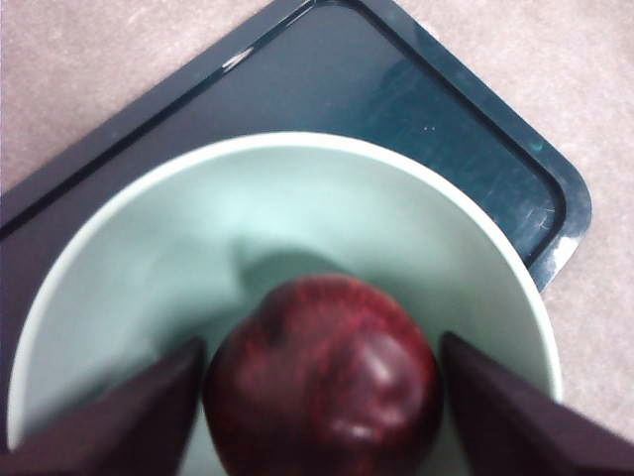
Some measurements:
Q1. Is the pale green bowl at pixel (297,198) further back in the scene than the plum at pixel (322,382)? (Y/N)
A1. Y.

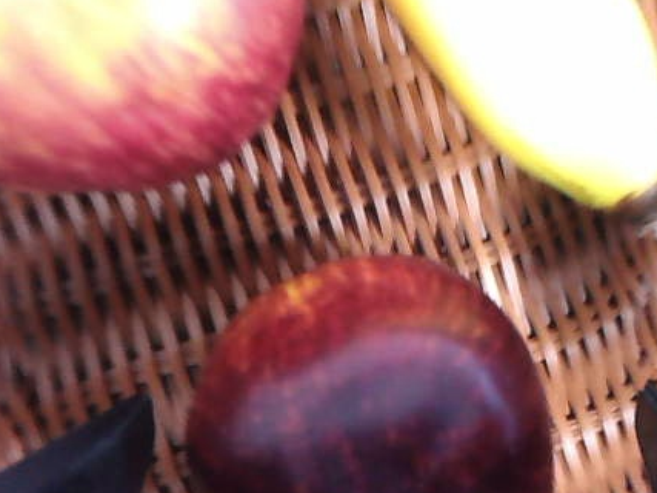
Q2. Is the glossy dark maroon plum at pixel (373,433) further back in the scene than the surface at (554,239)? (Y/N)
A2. N.

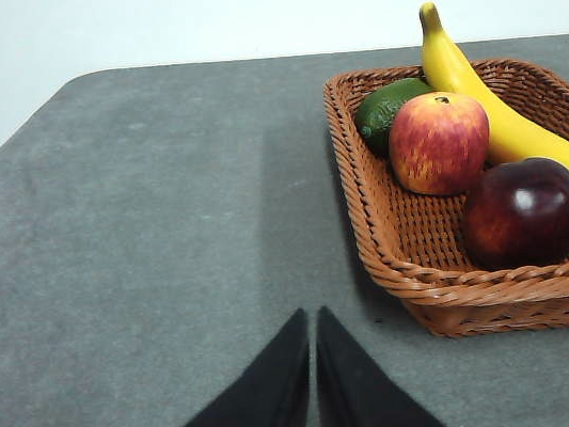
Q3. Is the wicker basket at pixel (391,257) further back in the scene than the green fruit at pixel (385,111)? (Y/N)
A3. N.

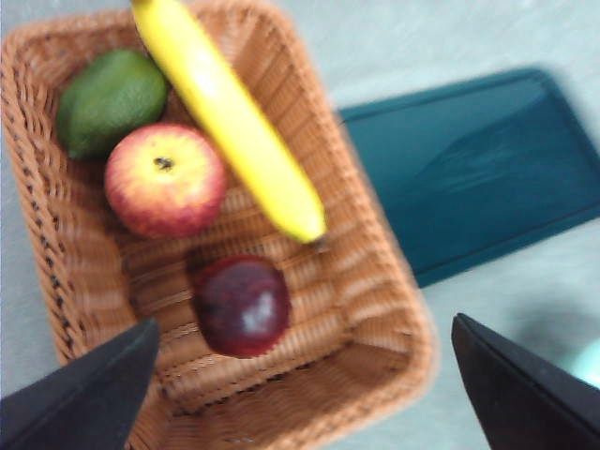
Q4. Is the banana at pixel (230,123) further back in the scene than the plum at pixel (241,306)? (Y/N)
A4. Y.

